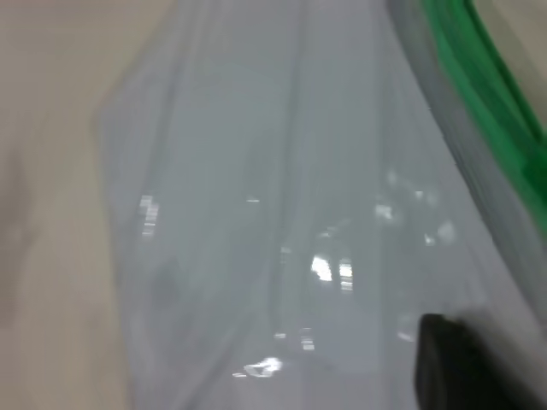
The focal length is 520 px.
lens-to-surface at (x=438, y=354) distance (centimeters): 10.6
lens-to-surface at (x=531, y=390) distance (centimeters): 11.2
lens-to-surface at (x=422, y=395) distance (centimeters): 11.7
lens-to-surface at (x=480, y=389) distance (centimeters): 9.2
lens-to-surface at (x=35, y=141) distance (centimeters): 40.6
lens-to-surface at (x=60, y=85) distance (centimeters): 39.1
